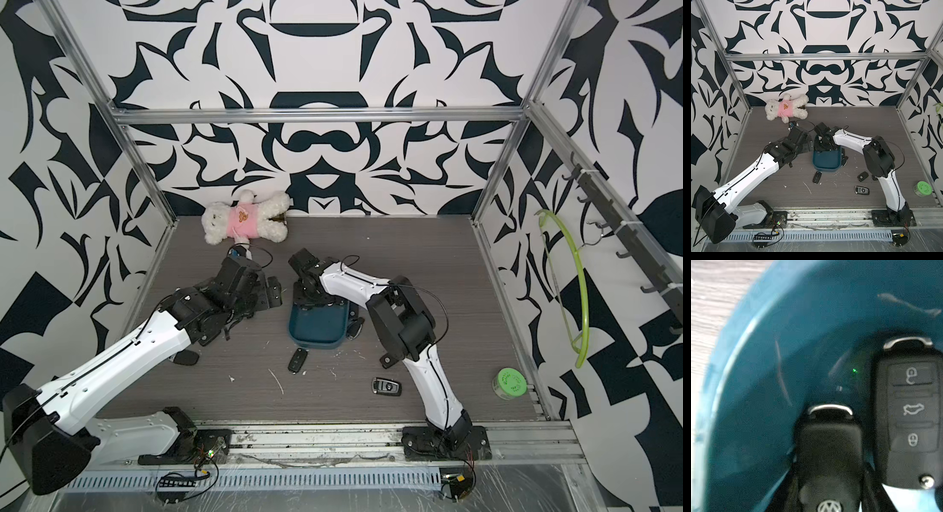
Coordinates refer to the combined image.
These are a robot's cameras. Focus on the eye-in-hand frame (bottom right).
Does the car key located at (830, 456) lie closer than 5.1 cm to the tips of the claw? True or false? true
